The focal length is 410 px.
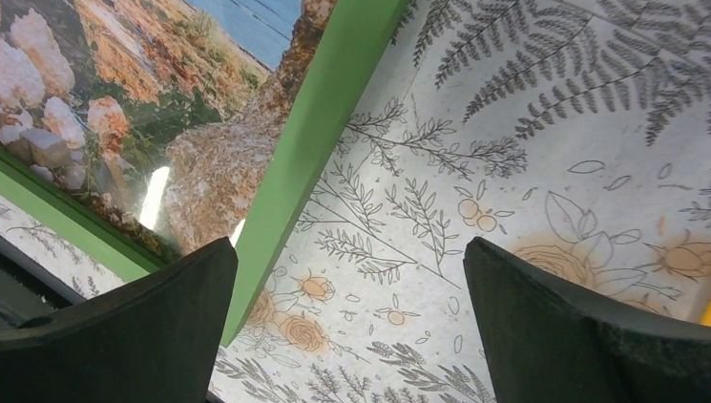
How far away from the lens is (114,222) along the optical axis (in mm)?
265

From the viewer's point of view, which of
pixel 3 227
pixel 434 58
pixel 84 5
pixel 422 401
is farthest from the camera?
pixel 3 227

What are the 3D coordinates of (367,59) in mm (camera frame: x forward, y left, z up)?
(158, -5, 54)

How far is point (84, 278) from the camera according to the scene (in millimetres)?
311

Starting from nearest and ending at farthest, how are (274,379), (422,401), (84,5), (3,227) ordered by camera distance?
(84,5), (422,401), (274,379), (3,227)

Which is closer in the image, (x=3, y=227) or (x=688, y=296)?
(x=688, y=296)

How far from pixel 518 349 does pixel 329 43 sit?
12.3 centimetres

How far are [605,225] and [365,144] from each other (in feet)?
0.351

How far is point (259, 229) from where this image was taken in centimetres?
20.8

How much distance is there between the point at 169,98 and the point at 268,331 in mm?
153

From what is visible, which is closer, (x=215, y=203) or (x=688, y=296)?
(x=688, y=296)

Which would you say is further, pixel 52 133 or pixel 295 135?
pixel 52 133

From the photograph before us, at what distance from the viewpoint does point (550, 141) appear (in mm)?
164

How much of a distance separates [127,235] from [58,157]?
65 millimetres

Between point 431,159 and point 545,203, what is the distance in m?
0.051

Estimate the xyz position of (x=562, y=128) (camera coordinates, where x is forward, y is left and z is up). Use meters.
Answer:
(0.160, -0.081, 0.028)

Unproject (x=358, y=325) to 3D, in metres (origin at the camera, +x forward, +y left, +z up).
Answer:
(0.237, -0.002, -0.071)

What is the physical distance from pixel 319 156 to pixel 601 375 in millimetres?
136

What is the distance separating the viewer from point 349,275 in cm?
22.5

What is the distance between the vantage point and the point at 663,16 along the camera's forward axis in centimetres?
13.6

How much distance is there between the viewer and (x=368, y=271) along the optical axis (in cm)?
21.9

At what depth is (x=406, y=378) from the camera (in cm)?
24.2

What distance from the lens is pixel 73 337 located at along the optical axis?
0.065 meters
